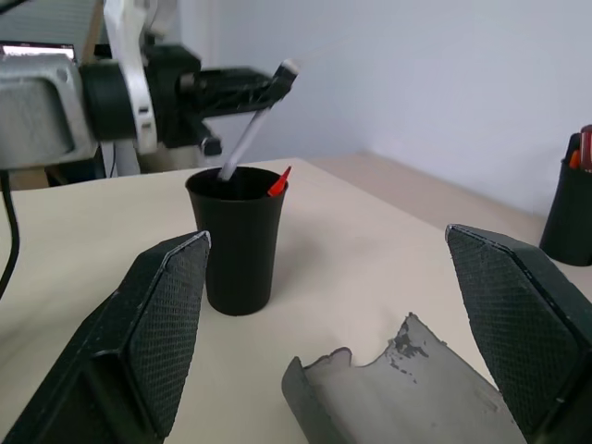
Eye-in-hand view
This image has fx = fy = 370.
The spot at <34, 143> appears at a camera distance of 19 centimetres.
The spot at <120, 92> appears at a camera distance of 21 centimetres.
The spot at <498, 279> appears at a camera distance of 8 centimetres.
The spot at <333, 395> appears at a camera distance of 25 centimetres.
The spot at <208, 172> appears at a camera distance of 31 centimetres.
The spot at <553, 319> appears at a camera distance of 6 centimetres.
